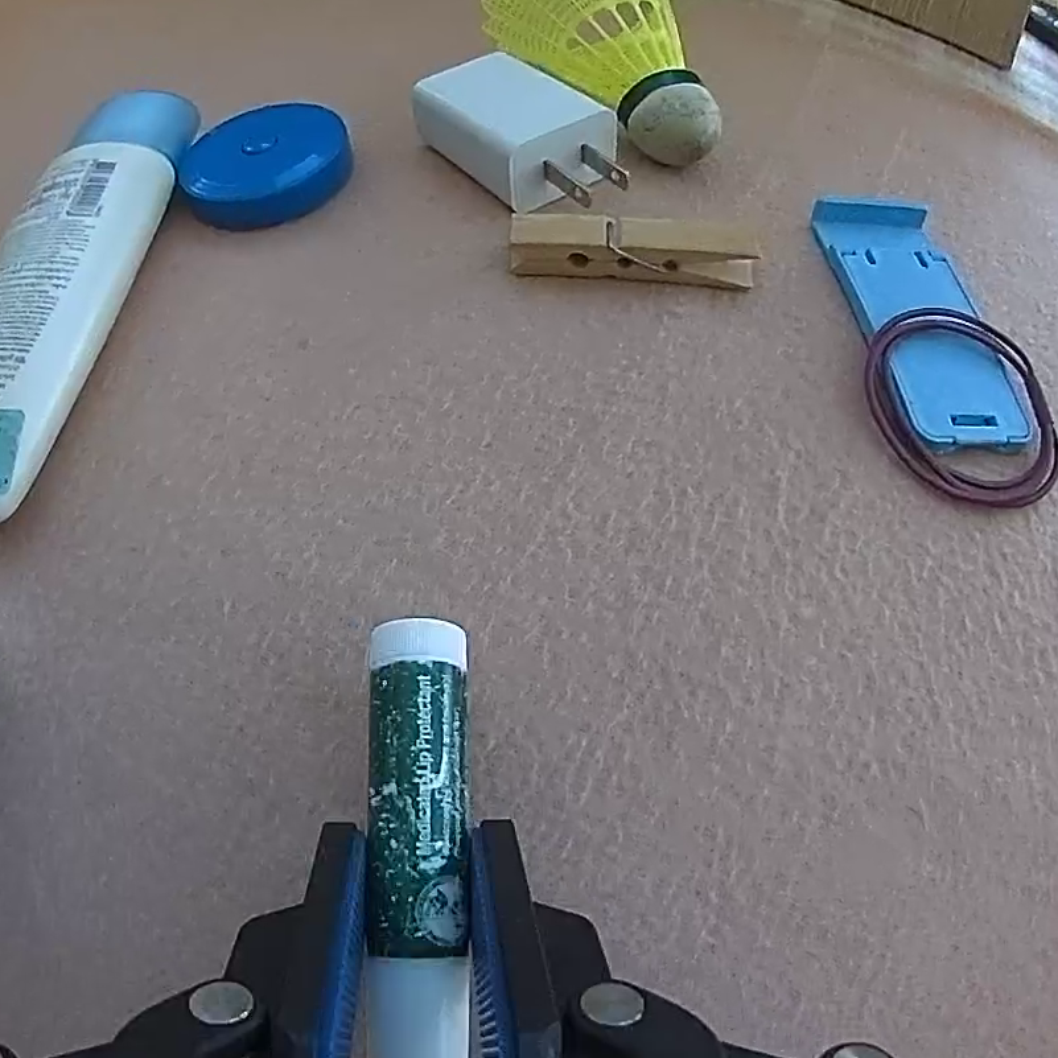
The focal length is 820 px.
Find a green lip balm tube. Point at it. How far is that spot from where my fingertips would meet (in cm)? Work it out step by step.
Where the fingertips would meet: at (422, 859), depth ≈ 12.9 cm
Green lip balm tube: at (414, 975), depth ≈ 11.0 cm
Ahead = object depth - fingertip depth = 11.0 - 12.9 = -1.9 cm
Right of the fingertips ≈ -0.1 cm
Down from the fingertips ≈ 1.2 cm
Straight-line distance = sqrt(ahead^2 + right^2 + down^2) = sqrt((-1.9)^2 + (-0.1)^2 + 1.2^2) = 2.2 cm
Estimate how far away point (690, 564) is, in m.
0.15
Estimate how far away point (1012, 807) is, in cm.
12.3
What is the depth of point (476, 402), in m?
0.17
